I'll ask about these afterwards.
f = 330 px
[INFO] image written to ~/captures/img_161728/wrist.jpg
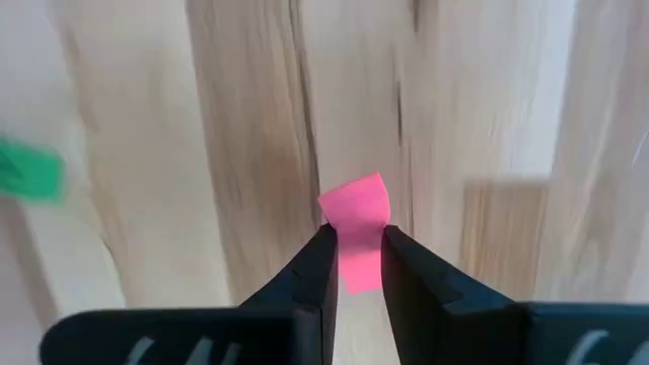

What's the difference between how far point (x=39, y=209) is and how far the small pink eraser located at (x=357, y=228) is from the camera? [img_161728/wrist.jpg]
Approximately 1.6 inches.

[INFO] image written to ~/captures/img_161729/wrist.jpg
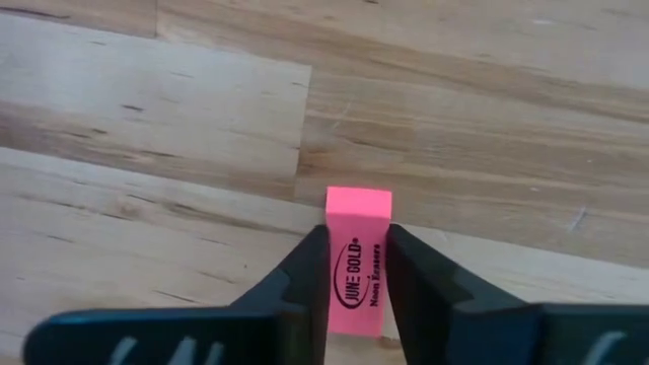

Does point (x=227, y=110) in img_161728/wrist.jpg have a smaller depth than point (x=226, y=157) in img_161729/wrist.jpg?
Nope.

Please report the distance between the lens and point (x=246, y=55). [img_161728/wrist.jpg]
Approximately 4.7 inches.

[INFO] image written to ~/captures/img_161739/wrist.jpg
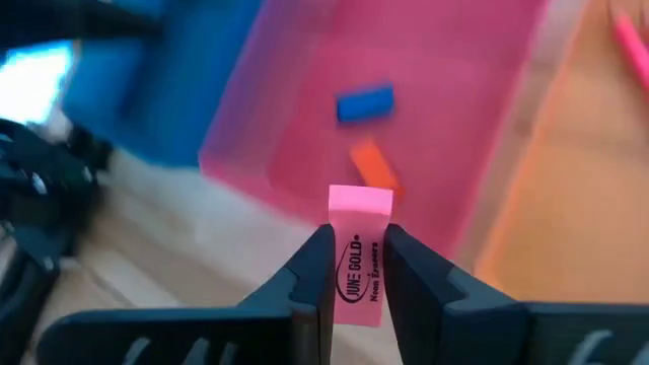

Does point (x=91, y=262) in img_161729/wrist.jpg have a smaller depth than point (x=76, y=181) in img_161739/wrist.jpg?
Yep.

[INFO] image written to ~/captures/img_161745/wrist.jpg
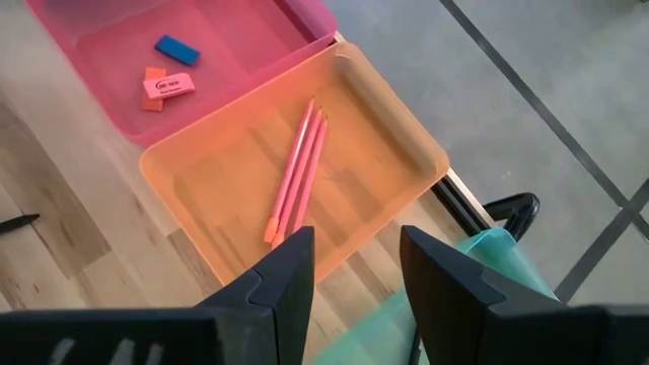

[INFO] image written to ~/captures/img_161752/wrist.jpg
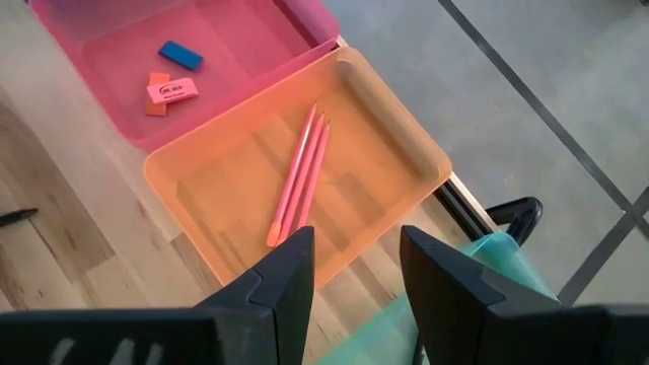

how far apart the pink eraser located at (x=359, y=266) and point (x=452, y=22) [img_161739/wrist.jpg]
Approximately 9.2 inches.

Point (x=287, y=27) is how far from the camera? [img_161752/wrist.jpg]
Approximately 17.3 inches.

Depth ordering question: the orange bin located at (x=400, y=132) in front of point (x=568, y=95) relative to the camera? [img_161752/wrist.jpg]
Yep.

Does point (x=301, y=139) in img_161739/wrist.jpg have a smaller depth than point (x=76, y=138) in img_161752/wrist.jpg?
Yep.

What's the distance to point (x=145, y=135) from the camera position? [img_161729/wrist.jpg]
Approximately 3.8 inches.

